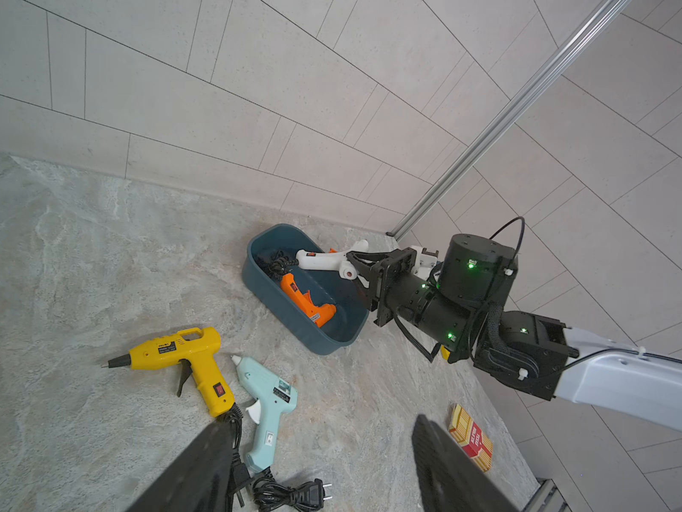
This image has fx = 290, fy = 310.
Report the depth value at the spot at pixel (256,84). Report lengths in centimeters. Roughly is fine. Roughly 49 centimeters.
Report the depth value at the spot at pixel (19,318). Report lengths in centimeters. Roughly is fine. About 29 centimeters.
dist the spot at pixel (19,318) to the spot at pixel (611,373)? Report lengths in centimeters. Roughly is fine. 62 centimeters or so.
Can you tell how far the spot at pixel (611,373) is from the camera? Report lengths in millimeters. About 289 millimeters.
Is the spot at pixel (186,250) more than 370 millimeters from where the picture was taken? Yes.
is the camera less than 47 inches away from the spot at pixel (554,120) Yes.
